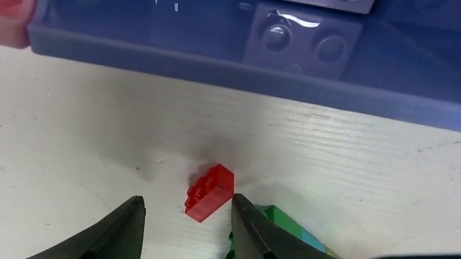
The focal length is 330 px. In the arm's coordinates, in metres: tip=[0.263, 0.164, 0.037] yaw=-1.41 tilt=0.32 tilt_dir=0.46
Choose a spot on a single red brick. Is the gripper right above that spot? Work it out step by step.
Single red brick: pixel (210, 191)
Spot straight below the gripper: (190, 188)
Offset right in the image: about 0.010 m
Offset up in the image: about 0.004 m
Image right, in the arm's axes = (cos(yaw), sin(yaw)) = (cos(-1.41), sin(-1.41)) = (0.160, -0.987)
Image up, in the arm's axes = (-sin(yaw), cos(yaw)) = (0.987, 0.160)
Move = offset right * image right + offset up * image up = 0.010 * (0.160, -0.987) + 0.004 * (0.987, 0.160) = (0.006, -0.009) m
New position = tip + move = (0.263, 0.164) + (0.006, -0.009) = (0.269, 0.155) m
Distance to move = sqrt(0.006^2 + (-0.009)^2) = 0.011 m
Lined up (within 0.02 m)? 0.011 < 0.02, so yes
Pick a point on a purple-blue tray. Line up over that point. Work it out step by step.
Purple-blue tray: pixel (181, 50)
Spot straight below the gripper: (190, 188)
Offset right in the image: about 0.010 m (measured in the arm's xy plane; from this camera angle, the point appears left of the landing spot)
Offset up in the image: about 0.084 m
Image right, in the arm's axes = (cos(yaw), sin(yaw)) = (cos(-1.41), sin(-1.41)) = (0.160, -0.987)
Image up, in the arm's axes = (-sin(yaw), cos(yaw)) = (0.987, 0.160)
Move = offset right * image right + offset up * image up = 0.010 * (0.160, -0.987) + 0.084 * (0.987, 0.160) = (0.085, 0.004) m
New position = tip + move = (0.263, 0.164) + (0.085, 0.004) = (0.348, 0.168) m
Distance to move = sqrt(0.085^2 + 0.004^2) = 0.085 m
Lined up before moving (within 0.02 m)? 0.085 >= 0.02, so no
